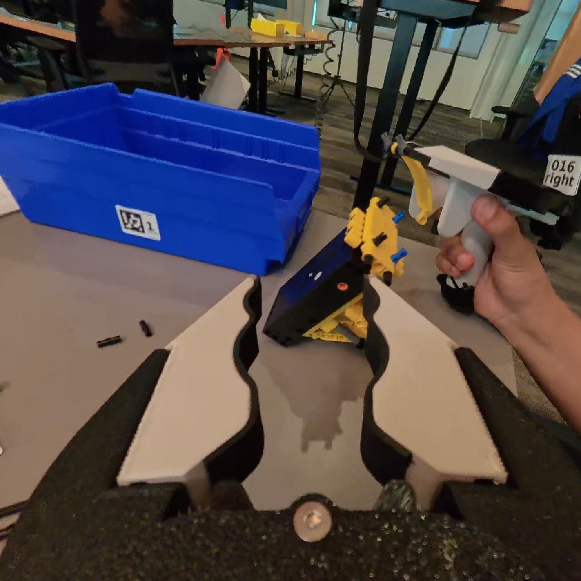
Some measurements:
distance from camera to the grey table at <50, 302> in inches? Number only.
11.4
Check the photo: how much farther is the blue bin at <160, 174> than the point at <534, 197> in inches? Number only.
2.1
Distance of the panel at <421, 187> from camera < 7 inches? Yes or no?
No
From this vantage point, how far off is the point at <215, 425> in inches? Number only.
2.8
